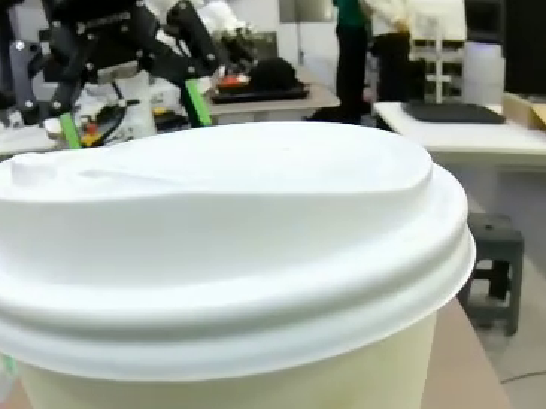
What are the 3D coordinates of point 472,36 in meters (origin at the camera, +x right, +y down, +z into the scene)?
(2.407, -2.047, 6.066)

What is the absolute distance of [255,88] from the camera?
2.142m

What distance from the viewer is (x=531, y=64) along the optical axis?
6128 mm

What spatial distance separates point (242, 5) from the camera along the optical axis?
608.5 centimetres

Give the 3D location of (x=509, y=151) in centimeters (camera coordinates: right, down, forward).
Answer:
(68.1, -16.5, 146.7)

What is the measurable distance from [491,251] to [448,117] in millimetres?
674

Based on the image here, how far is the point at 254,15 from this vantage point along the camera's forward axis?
6.129 m

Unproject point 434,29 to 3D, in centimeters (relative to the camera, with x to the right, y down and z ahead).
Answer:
(150.2, -162.8, 471.0)

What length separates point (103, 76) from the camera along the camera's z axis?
37.8 centimetres

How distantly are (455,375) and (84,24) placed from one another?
536mm

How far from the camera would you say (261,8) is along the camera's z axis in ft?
20.022

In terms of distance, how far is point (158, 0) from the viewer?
7.235ft

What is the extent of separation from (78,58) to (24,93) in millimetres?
45

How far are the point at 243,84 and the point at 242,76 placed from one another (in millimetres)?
117

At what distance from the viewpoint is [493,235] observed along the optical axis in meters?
2.135

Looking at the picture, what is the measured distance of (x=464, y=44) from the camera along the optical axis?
16.215 ft
